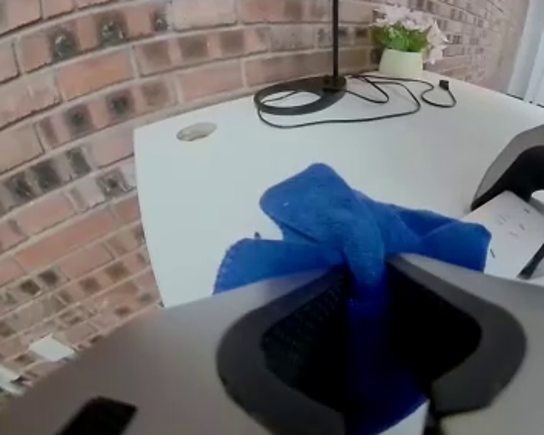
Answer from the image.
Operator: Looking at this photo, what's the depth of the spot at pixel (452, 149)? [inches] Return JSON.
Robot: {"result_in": 9.2}
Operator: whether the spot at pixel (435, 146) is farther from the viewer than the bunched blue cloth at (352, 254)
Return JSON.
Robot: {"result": true}
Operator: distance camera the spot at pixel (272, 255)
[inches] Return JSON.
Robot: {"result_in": 4.6}
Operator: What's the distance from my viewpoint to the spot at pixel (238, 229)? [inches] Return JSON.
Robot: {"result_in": 8.2}
